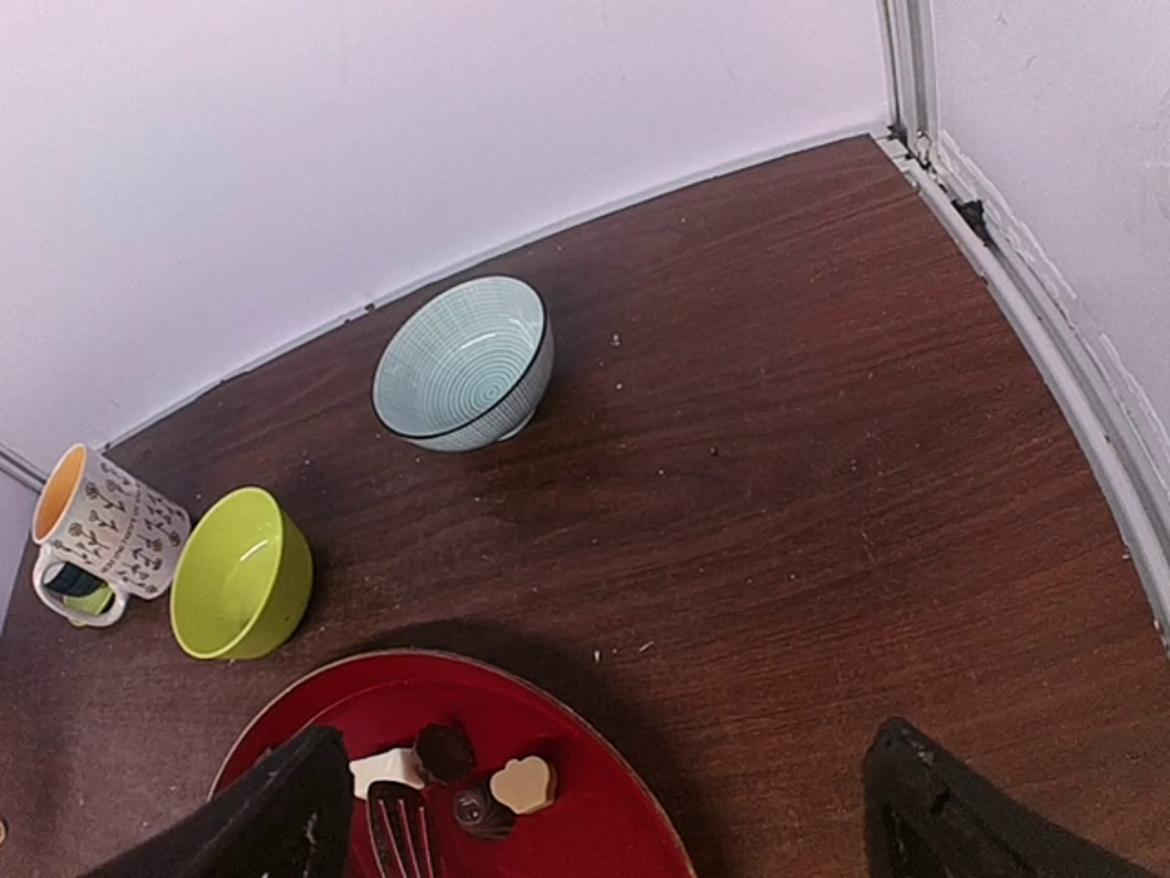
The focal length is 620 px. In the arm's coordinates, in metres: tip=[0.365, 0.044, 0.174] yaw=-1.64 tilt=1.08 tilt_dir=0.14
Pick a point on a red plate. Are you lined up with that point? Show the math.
Red plate: at (607, 827)
Going straight down, the gripper lands at: (752, 791)
Offset right in the picture ≈ -0.059 m
Offset up in the picture ≈ -0.012 m
Picture right, in the arm's axes = (cos(yaw), sin(yaw)) = (cos(-1.64), sin(-1.64)) = (-0.069, -0.998)
Picture up, in the arm's axes = (-sin(yaw), cos(yaw)) = (0.998, -0.069)
Move = offset right × picture right + offset up × picture up = -0.059 × (-0.069, -0.998) + (-0.012) × (0.998, -0.069) = (-0.008, 0.060) m
Target = tip + move = (0.365, 0.044) + (-0.008, 0.060) = (0.357, 0.104) m
Length of the move = √((-0.008)² + 0.060²) = 0.061 m
Lined up (within 0.02 m)? 0.061 ≥ 0.02, so no
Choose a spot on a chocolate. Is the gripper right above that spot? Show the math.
Chocolate: at (445, 750)
Going straight down, the gripper lands at: (752, 791)
Offset right in the picture ≈ -0.136 m
Offset up in the picture ≈ 0.022 m
Picture right, in the arm's axes = (cos(yaw), sin(yaw)) = (cos(-1.64), sin(-1.64)) = (-0.069, -0.998)
Picture up, in the arm's axes = (-sin(yaw), cos(yaw)) = (0.998, -0.069)
Move = offset right × picture right + offset up × picture up = -0.136 × (-0.069, -0.998) + 0.022 × (0.998, -0.069) = (0.031, 0.134) m
Target = tip + move = (0.365, 0.044) + (0.031, 0.134) = (0.396, 0.178) m
Length of the move = √(0.031² + 0.134²) = 0.138 m
Lined up (within 0.02 m)? 0.138 ≥ 0.02, so no
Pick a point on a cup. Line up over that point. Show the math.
Cup: at (99, 522)
Going straight down, the gripper lands at: (752, 791)
Offset right in the picture ≈ -0.418 m
Offset up in the picture ≈ 0.145 m
Picture right, in the arm's axes = (cos(yaw), sin(yaw)) = (cos(-1.64), sin(-1.64)) = (-0.069, -0.998)
Picture up, in the arm's axes = (-sin(yaw), cos(yaw)) = (0.998, -0.069)
Move = offset right × picture right + offset up × picture up = -0.418 × (-0.069, -0.998) + 0.145 × (0.998, -0.069) = (0.174, 0.407) m
Target = tip + move = (0.365, 0.044) + (0.174, 0.407) = (0.539, 0.451) m
Length of the move = √(0.174² + 0.407²) = 0.443 m
Lined up already (within 0.02 m)? 0.443 ≥ 0.02, so no
